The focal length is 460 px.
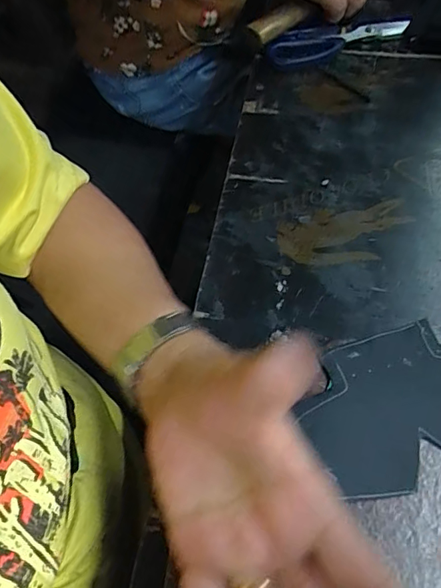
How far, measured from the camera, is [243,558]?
0.182 m

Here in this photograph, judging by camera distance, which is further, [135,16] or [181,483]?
[135,16]

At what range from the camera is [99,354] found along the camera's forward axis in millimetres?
278

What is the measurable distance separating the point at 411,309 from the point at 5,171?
0.905ft

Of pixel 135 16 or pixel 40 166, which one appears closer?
pixel 40 166

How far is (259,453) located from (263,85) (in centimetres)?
39.5

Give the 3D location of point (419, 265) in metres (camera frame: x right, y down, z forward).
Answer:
(0.148, -0.021, 0.344)

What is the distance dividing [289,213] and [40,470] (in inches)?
10.16

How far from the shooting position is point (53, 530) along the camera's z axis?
0.238 m

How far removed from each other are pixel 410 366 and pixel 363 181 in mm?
171

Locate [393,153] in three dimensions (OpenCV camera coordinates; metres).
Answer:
(0.146, -0.118, 0.390)

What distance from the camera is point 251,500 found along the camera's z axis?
0.627 ft

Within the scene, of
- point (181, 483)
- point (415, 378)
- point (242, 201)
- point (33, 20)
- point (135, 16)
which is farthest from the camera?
point (33, 20)

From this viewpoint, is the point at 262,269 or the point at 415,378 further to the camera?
the point at 262,269

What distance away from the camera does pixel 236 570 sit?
7.17 inches

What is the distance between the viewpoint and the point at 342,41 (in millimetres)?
459

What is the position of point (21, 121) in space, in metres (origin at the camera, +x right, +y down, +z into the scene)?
(-0.124, -0.107, 0.289)

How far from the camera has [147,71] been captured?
702mm

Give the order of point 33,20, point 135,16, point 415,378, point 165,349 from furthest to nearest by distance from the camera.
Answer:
point 33,20 > point 135,16 > point 415,378 > point 165,349

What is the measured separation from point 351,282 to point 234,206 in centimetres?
11.5

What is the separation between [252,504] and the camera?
19.0 cm

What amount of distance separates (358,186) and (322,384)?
182mm

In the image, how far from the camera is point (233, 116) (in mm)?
657
